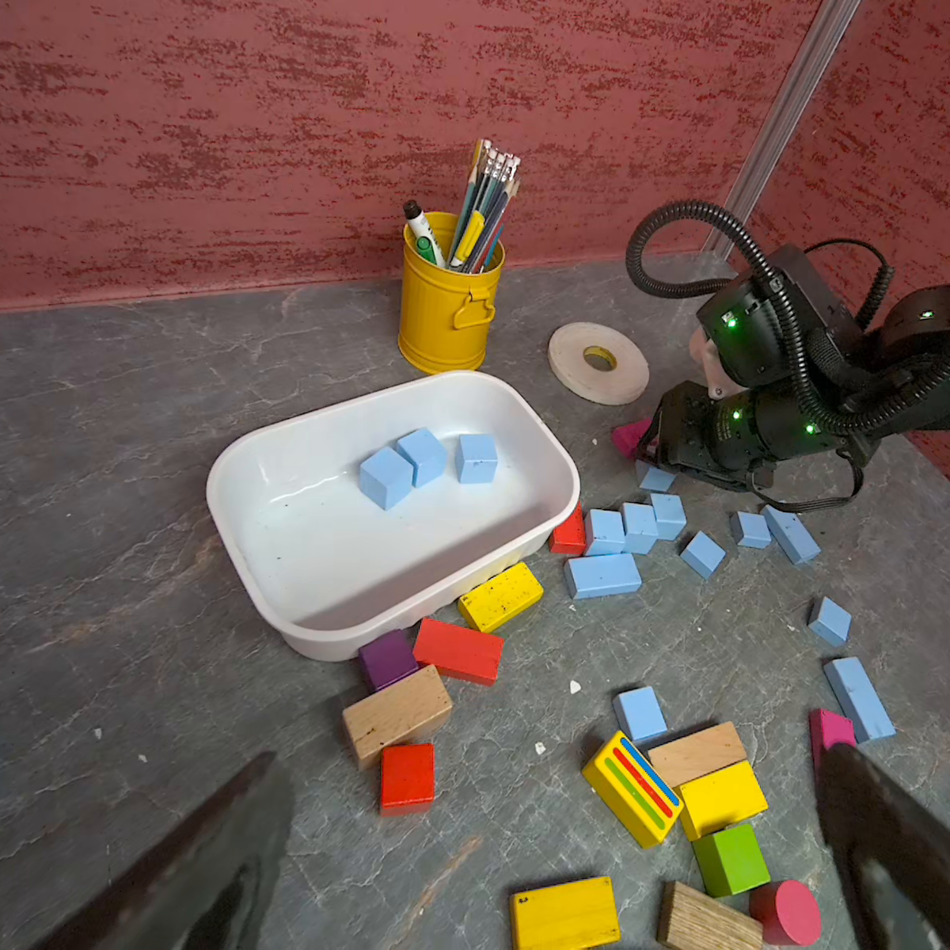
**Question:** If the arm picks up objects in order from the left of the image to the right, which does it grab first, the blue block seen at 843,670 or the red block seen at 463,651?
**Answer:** the red block

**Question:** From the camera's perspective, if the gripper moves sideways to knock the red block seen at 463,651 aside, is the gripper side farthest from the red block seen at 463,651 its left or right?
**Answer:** right

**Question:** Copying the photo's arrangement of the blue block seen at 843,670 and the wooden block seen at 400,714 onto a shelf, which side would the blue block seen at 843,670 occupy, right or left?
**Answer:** right

